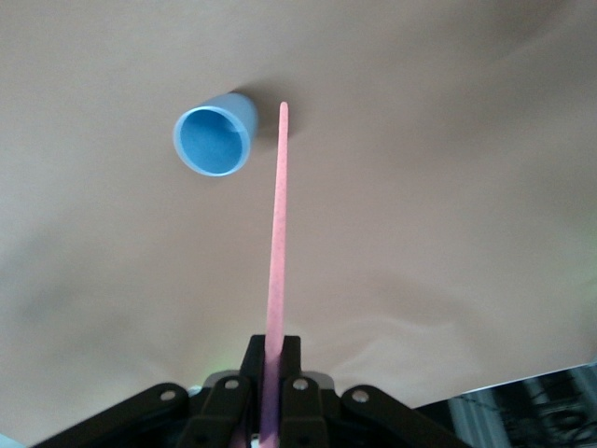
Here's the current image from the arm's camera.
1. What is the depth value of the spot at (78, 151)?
522 mm.
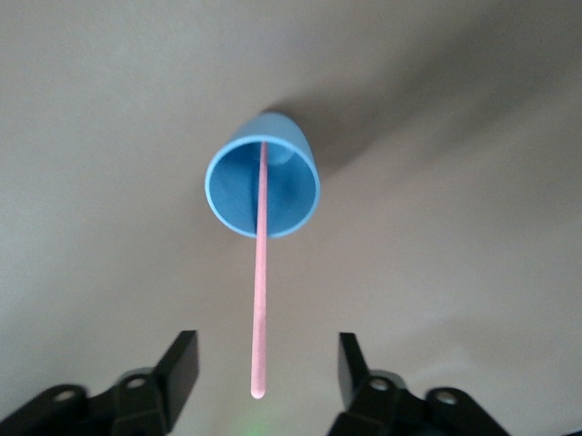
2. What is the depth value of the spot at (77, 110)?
310 mm.
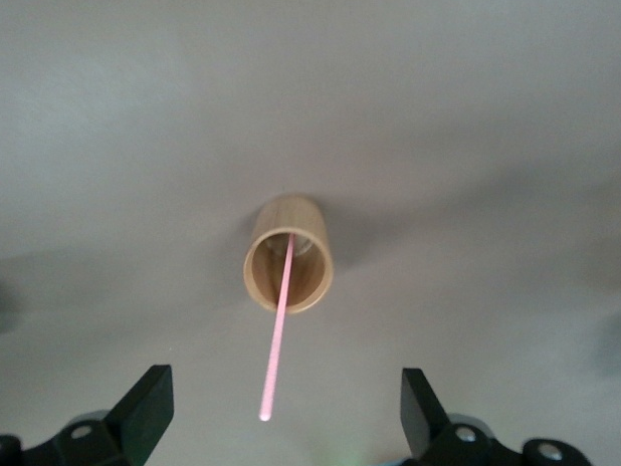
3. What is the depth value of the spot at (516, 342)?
524 mm.
